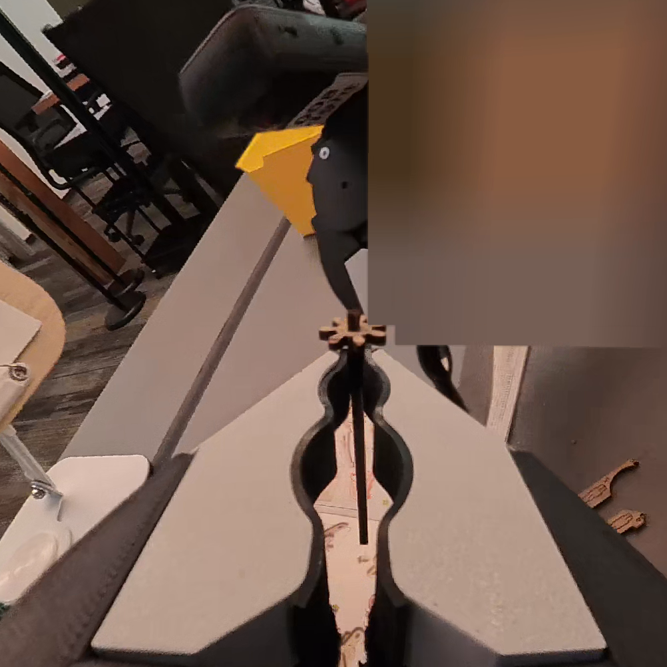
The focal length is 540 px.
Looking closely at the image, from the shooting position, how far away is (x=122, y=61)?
98.6 cm

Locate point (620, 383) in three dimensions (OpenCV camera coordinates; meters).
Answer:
(0.164, 0.031, 0.295)

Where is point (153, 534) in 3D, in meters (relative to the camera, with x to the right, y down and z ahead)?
(-0.027, 0.031, 0.078)

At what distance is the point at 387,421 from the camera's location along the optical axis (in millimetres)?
102

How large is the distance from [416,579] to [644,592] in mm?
30

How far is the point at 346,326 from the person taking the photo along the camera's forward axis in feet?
0.46

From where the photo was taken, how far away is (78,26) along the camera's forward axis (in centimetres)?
95.3

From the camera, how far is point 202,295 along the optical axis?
662mm

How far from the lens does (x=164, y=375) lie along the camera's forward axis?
0.58 metres

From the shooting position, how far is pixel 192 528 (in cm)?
7.9

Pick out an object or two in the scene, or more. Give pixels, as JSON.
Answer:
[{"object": "thin rod", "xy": [359, 452]}]

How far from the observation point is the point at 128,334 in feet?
8.32
